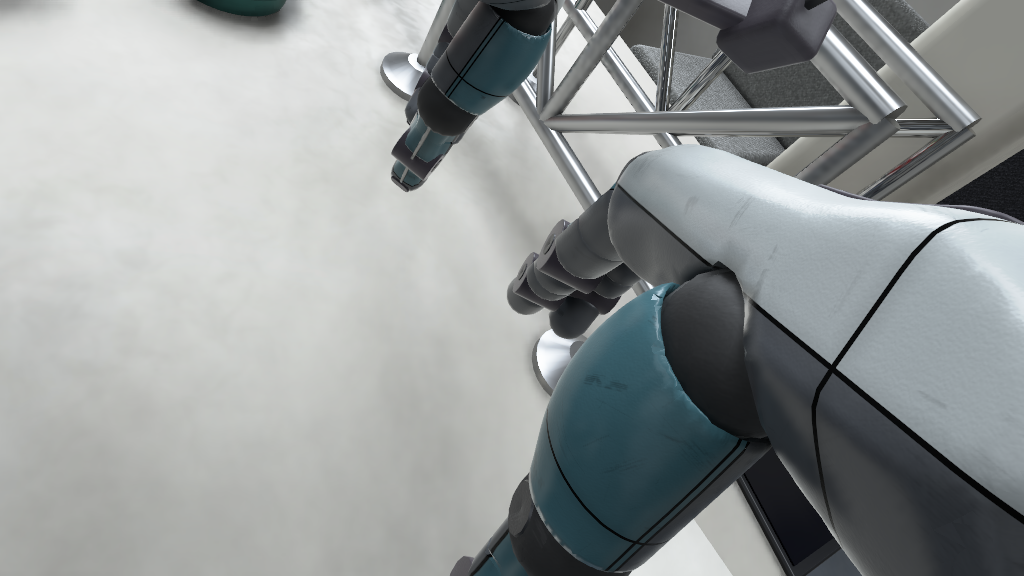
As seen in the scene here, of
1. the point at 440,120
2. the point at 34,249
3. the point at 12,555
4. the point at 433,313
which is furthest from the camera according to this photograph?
the point at 433,313

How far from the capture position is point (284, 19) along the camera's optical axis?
2.222 feet

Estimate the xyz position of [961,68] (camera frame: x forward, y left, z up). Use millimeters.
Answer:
(529, -425, 208)

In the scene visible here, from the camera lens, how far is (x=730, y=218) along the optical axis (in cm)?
10.1

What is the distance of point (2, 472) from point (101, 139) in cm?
28.1

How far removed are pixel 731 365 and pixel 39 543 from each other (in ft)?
1.343

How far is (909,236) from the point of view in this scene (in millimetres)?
73

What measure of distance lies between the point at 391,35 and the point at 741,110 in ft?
1.763

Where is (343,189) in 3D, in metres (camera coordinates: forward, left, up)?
(0.578, 0.174, 0.102)

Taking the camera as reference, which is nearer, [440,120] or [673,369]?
[673,369]

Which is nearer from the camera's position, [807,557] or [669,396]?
[669,396]

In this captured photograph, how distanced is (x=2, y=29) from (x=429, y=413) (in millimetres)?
500

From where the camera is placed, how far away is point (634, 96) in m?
0.703

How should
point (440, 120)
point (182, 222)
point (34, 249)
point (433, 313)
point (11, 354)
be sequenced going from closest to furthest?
point (440, 120), point (11, 354), point (34, 249), point (182, 222), point (433, 313)

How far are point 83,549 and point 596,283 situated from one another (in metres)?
0.347

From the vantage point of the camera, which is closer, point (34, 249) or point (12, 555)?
point (12, 555)

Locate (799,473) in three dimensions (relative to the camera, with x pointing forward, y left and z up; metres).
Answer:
(0.080, -0.041, -0.027)

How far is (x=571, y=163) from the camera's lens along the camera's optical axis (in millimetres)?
538

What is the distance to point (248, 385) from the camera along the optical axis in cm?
42.6

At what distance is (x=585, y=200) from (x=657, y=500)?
0.445 meters

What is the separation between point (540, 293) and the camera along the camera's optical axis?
0.227 metres

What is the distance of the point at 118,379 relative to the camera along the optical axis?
386mm

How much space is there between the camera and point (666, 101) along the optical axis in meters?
0.678
